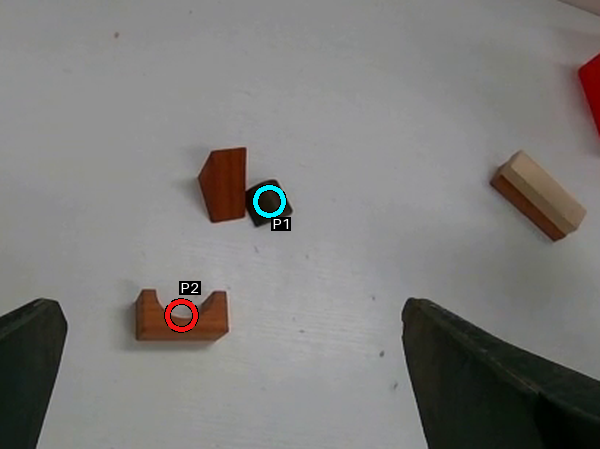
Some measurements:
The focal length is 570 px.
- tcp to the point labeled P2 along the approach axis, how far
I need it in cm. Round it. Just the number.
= 14
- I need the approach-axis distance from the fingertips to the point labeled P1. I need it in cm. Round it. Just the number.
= 23
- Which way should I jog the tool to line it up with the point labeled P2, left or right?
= left
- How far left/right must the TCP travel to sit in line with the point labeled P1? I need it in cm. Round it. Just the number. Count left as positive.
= -2
